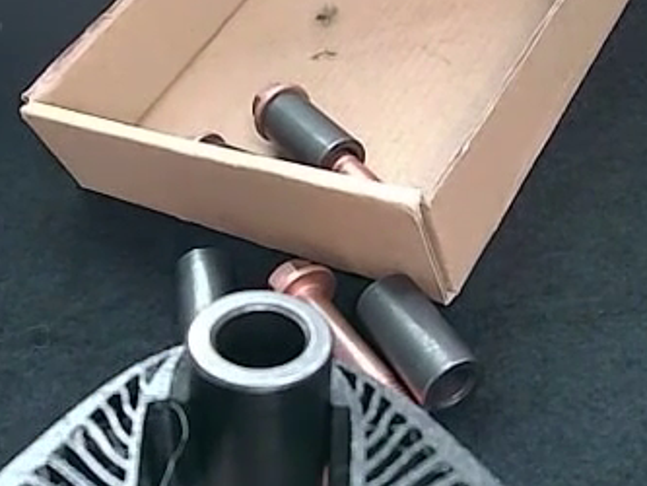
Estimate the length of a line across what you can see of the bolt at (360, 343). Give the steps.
Real size ≈ 4.9 cm
Edges: (286, 263), (407, 394)
Size in pixels = √((407 - 286)² + (394 - 263)²) = 178 px
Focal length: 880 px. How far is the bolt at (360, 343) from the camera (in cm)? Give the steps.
Depth = focal length · real size / size in pixels = 880 · 4.9 / 178 = 24.2 cm
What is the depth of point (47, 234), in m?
0.318
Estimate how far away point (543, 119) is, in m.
0.255
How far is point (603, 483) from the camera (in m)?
0.196
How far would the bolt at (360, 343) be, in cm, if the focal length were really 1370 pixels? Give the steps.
Depth = focal length · real size / size in pixels = 1370 · 4.9 / 178 = 37.7 cm
